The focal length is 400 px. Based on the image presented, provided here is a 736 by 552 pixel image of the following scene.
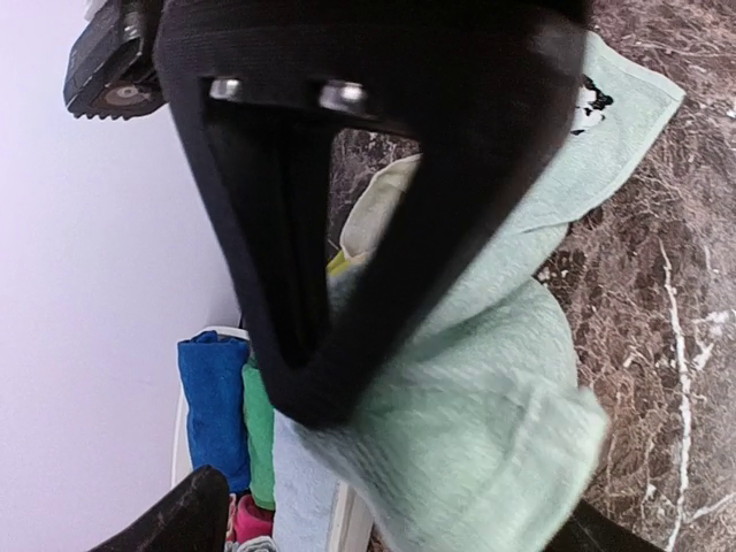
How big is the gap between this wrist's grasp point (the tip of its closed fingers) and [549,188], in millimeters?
257

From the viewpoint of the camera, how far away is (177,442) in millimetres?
431

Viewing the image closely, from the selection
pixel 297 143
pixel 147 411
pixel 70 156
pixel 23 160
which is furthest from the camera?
pixel 147 411

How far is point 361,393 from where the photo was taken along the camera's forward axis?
2.72 inches

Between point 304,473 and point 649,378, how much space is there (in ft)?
0.870

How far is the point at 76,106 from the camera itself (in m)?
0.094

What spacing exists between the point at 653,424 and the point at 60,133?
0.614 m

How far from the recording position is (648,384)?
0.211 m

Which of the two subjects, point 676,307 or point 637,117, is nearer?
point 676,307

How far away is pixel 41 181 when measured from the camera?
33.1cm

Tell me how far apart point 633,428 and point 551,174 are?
0.197 metres

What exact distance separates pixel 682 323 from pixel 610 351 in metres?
0.057

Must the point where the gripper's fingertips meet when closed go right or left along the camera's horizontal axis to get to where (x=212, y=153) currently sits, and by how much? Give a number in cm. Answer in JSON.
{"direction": "left", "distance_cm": 2.6}

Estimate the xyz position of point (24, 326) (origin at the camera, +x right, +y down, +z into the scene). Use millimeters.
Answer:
(-370, 54, 326)

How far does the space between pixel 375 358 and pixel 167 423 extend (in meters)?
0.513

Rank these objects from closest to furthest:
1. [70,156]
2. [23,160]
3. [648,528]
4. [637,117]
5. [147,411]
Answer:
[648,528] → [637,117] → [23,160] → [70,156] → [147,411]

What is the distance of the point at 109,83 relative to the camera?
90mm

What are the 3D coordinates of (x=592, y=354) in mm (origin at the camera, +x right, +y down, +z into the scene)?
(166, 55, 242)

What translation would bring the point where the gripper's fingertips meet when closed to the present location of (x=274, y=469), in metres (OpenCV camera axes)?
(-0.076, 0.114, 0.219)

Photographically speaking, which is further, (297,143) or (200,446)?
(200,446)

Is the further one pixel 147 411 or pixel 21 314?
pixel 147 411

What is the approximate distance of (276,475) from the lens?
308 mm

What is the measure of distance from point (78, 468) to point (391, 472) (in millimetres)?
510

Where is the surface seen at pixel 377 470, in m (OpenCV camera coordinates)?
(0.004, 0.036, 0.068)

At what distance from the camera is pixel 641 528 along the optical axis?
0.609 ft

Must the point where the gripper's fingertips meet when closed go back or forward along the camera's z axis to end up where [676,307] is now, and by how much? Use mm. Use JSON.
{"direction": "forward", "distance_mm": 115}

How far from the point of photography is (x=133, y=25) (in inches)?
2.98
